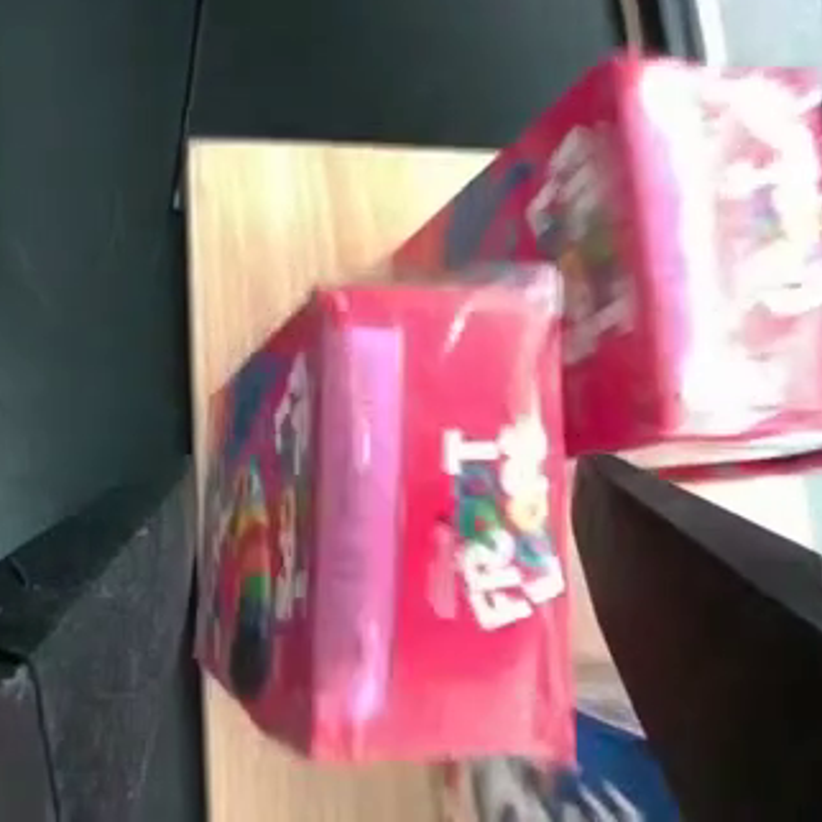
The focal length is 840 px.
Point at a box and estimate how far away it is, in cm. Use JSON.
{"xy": [351, 399], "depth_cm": 11.0}
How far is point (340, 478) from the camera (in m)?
0.109
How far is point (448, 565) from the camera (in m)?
0.109
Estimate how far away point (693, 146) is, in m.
0.150
